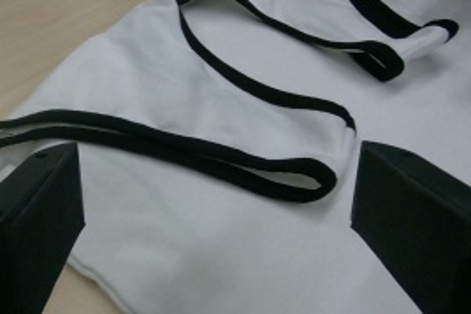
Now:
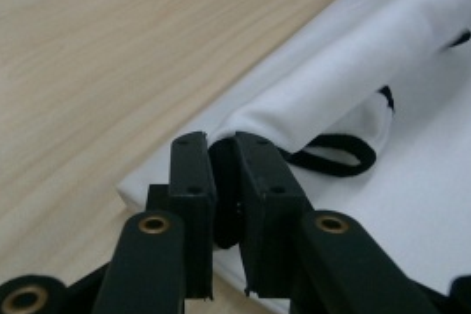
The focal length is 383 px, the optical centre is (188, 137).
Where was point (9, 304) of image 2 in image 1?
on the gripper
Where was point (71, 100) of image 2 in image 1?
out of view
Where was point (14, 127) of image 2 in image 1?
out of view
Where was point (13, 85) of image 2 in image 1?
out of view
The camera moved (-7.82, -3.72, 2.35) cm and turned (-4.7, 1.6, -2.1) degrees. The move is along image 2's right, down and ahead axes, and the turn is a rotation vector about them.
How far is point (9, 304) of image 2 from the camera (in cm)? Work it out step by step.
In image 1: it moves with the camera, so can't triangulate
Depth by eye ≈ 5.7 cm
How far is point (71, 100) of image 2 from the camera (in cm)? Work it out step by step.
In image 1: out of view, so can't triangulate
Depth by eye ≈ 19.6 cm
